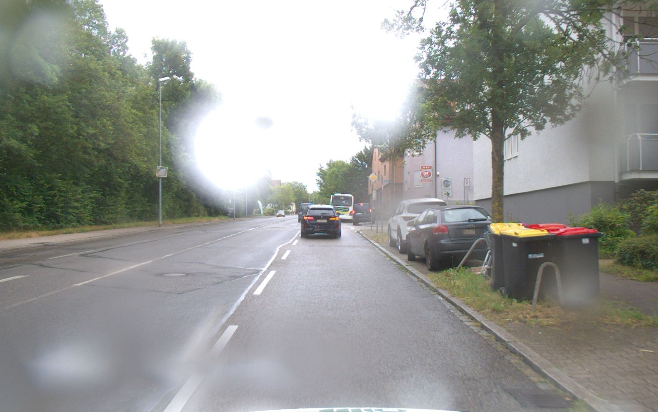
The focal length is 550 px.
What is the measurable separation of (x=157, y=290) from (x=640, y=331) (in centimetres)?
704

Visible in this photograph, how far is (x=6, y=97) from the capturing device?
29.9 m

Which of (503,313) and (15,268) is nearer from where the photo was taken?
(503,313)

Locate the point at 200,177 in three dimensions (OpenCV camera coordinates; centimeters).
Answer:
(-1417, -256, 5861)

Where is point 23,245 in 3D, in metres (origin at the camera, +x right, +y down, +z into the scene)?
(-11.28, 1.48, 20.05)

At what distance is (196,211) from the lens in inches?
2640

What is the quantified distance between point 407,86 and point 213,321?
68.8 ft

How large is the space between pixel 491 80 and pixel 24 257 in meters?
13.6

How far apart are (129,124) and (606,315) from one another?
1309 inches

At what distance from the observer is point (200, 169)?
59.2m

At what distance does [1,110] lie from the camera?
24.9 metres

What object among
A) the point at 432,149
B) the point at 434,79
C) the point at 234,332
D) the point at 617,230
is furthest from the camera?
the point at 432,149

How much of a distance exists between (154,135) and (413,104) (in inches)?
916

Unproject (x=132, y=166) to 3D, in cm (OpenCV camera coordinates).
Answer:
(-1308, -223, 3580)

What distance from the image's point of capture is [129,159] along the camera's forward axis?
119ft

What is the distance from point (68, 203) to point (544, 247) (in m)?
28.5

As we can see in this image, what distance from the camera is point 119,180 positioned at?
3854cm

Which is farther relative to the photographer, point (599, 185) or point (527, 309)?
point (599, 185)

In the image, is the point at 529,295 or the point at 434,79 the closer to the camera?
the point at 529,295

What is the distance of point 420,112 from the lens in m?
24.4

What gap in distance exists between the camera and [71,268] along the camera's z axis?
12.3 meters

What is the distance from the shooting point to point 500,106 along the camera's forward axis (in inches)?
383

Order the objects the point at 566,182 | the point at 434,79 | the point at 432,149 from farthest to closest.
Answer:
the point at 432,149
the point at 566,182
the point at 434,79
